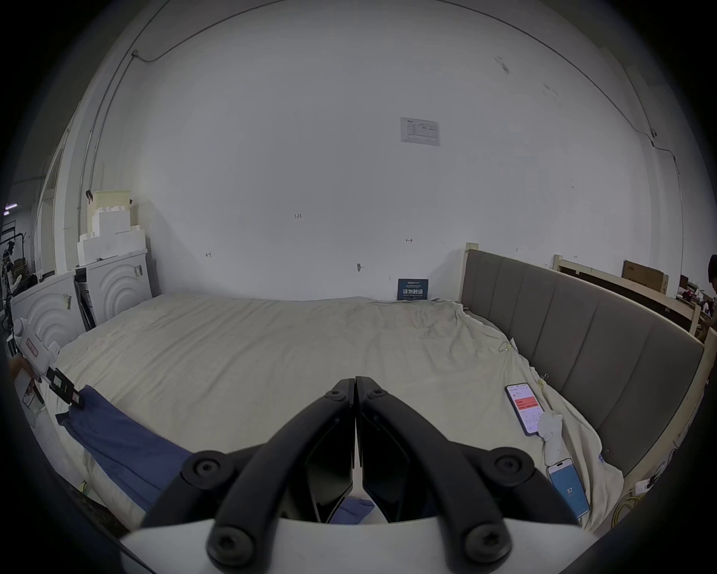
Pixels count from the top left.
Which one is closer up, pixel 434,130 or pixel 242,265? pixel 434,130
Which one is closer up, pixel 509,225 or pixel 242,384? pixel 242,384
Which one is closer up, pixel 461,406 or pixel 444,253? pixel 461,406
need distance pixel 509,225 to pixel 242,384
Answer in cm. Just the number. 151.6
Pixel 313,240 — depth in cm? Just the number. 112.3
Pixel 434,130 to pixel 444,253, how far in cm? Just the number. 71.9
